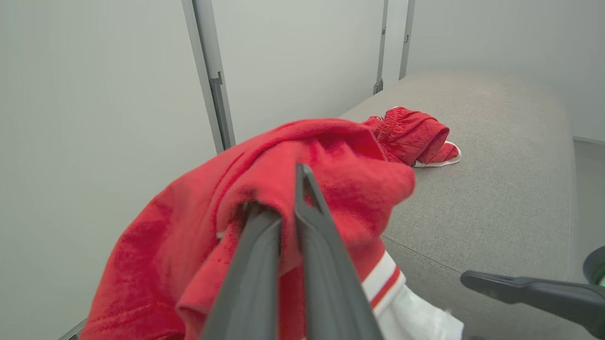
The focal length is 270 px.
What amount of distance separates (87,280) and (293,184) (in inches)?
28.14

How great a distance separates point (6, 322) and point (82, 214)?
231 mm

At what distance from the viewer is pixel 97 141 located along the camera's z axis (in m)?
0.512

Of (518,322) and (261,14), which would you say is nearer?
(518,322)

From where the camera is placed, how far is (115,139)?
1.772 ft

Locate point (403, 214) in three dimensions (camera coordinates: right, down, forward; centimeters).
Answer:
(15.7, 6.9, 42.9)

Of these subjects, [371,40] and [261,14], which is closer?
[261,14]

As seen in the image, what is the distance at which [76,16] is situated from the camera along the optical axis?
16.62 inches

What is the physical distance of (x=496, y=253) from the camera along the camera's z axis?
0.364 meters

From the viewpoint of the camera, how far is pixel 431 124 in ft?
1.493

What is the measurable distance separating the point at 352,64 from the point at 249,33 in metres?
0.673

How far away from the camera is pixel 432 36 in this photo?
4.191 feet

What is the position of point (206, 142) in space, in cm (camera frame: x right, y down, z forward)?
(-26.2, -7.5, 72.9)

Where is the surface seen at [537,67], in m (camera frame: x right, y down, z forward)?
(0.979, -0.426, 1.086)

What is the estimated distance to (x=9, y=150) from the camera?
1.336ft

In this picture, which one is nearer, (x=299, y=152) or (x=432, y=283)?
(x=299, y=152)

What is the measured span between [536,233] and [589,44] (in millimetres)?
1103

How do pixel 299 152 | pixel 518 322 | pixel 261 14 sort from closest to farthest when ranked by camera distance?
pixel 299 152 → pixel 518 322 → pixel 261 14

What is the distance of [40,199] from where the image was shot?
1.523 ft

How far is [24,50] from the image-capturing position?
1.257ft

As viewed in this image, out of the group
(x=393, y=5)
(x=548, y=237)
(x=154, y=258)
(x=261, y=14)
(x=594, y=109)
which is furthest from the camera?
(x=393, y=5)

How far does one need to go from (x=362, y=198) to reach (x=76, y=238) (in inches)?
25.84

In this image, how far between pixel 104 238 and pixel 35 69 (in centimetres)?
36.2
